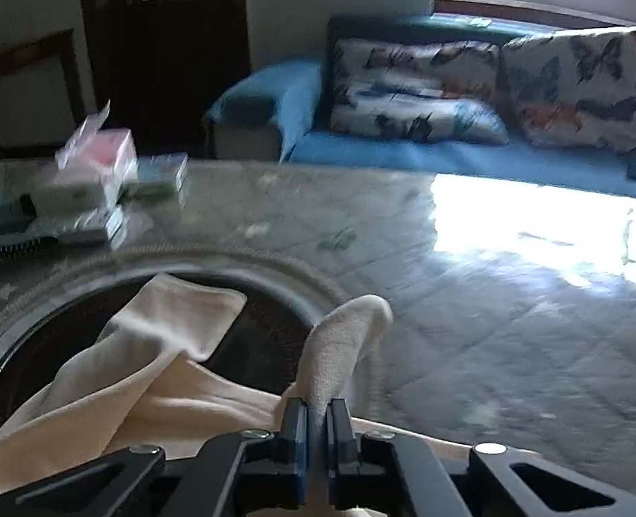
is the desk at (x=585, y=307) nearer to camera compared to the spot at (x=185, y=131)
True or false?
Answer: true
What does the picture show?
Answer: A black gripper holds a cream cloth over a grey table, with a blue sofa and patterned cushions in the background.
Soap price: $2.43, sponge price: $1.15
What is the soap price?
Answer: It is $2.43.
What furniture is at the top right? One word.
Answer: Sofa
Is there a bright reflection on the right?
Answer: Yes, there is.
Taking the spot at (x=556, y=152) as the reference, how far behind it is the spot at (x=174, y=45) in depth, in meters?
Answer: 0.72
